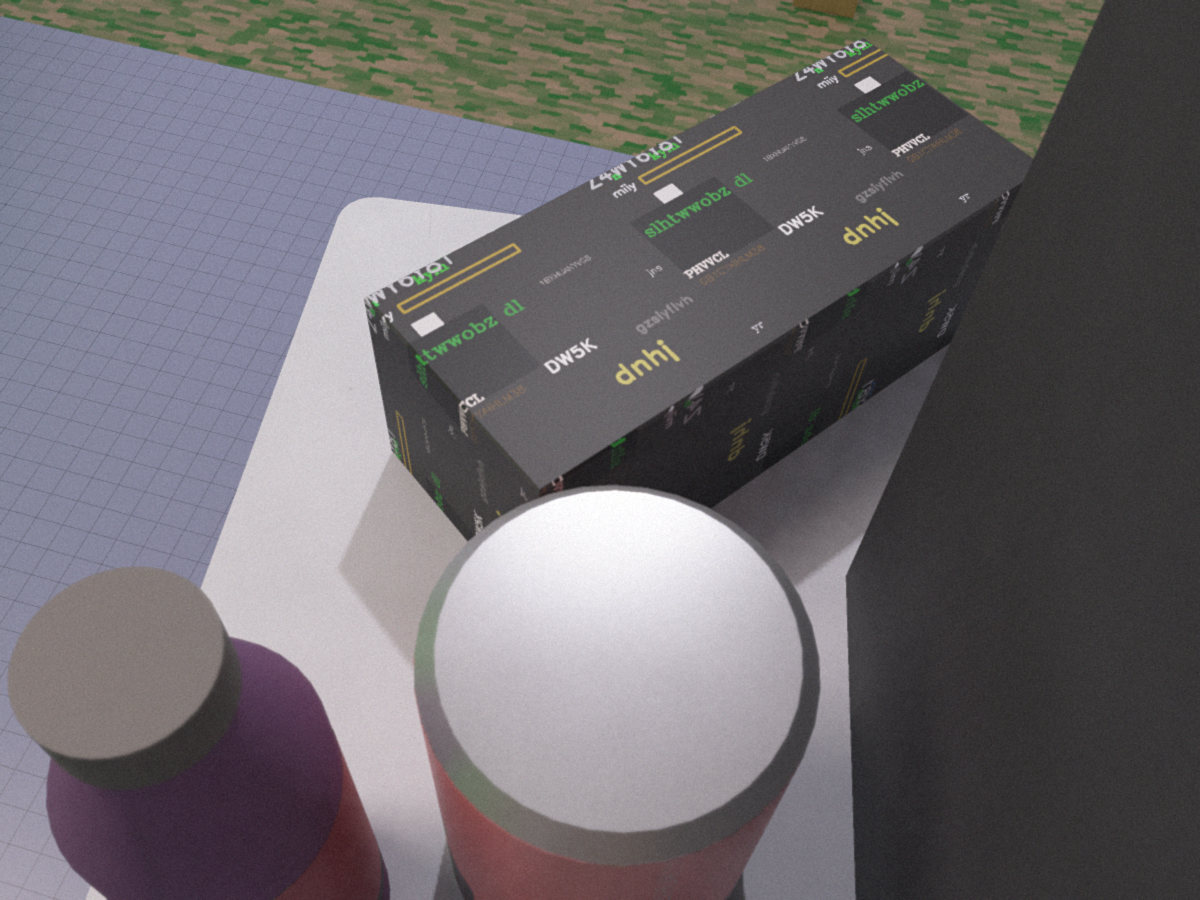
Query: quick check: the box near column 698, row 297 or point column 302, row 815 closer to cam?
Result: point column 302, row 815
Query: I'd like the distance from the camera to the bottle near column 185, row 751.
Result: 170mm
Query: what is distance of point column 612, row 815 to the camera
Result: 193mm
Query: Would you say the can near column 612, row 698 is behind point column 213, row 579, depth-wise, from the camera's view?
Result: nope
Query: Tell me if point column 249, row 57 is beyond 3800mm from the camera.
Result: nope
